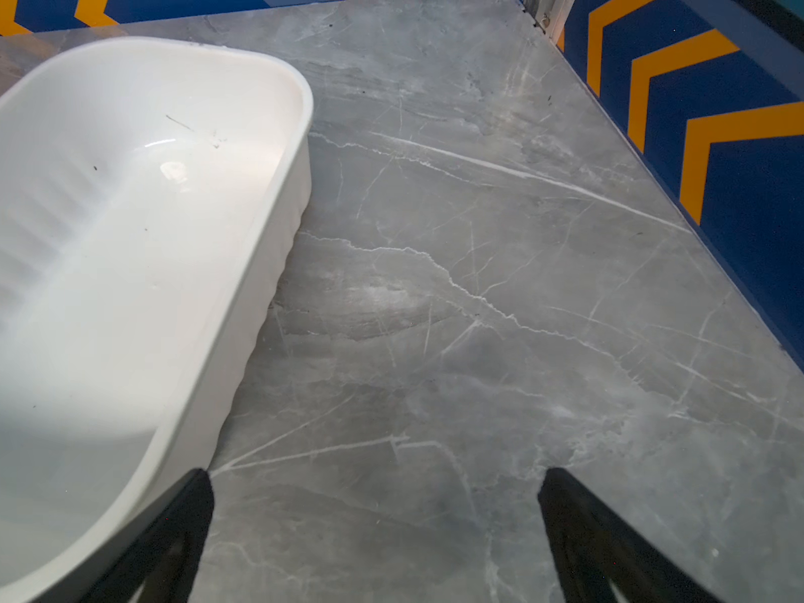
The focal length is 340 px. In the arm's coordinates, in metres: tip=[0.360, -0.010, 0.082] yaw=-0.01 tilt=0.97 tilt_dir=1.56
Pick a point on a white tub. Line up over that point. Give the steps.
White tub: at (60, 262)
Where the gripper would land: (372, 489)
Error right in the picture ≈ -0.190 m
Error up in the picture ≈ 0.115 m
Picture right, in the arm's axes = (cos(yaw), sin(yaw)) = (cos(-0.01), sin(-0.01)) = (1.000, -0.010)
Picture up, in the arm's axes = (-sin(yaw), cos(yaw)) = (0.010, 1.000)
Move = error right × picture right + error up × picture up = -0.190 × (1.000, -0.010) + 0.115 × (0.010, 1.000) = (-0.189, 0.117) m
New position = tip + move = (0.360, -0.010) + (-0.189, 0.117) = (0.171, 0.107) m
Distance to move = √((-0.189)² + 0.117²) = 0.222 m
Lined up before moving (within 0.02 m)? 0.222 ≥ 0.02, so no
